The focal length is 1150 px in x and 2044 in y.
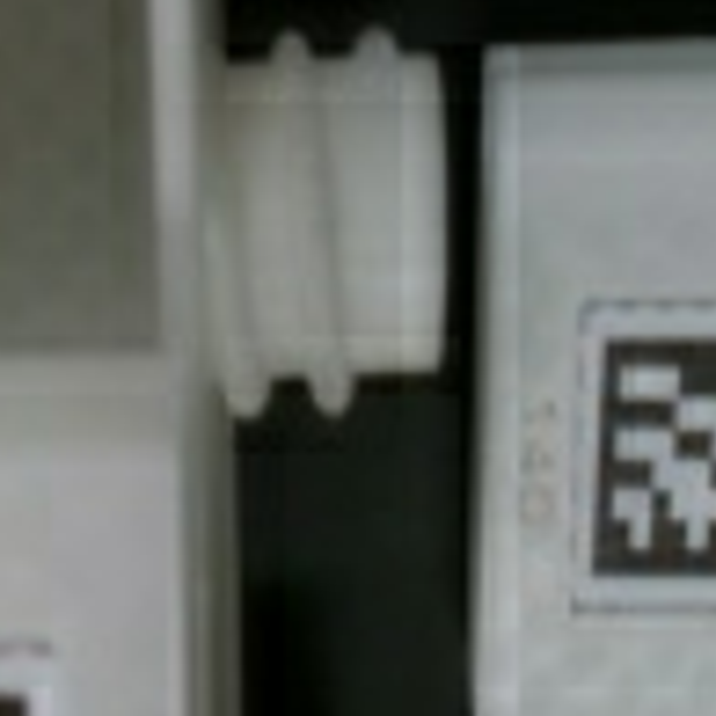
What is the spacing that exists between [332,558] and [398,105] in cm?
6.0

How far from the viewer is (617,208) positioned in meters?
0.149

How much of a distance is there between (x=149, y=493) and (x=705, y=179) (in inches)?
3.13

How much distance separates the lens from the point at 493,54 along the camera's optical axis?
153mm

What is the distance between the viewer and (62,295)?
0.523 feet

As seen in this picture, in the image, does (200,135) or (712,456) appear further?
(712,456)

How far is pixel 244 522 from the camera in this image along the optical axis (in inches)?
6.65

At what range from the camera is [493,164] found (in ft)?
0.485

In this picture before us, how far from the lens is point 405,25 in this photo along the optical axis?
15.4 cm

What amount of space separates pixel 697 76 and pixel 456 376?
0.132 feet

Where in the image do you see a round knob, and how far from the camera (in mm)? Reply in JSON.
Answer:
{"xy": [339, 222], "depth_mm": 119}

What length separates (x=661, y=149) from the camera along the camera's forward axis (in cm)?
14.8

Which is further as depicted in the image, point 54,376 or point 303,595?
point 303,595

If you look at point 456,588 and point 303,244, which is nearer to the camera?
point 303,244

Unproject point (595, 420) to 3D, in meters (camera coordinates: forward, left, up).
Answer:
(0.155, -0.031, -0.005)

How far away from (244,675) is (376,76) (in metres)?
0.071

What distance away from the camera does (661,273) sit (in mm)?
151

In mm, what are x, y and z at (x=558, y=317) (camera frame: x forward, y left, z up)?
(152, -26, 3)
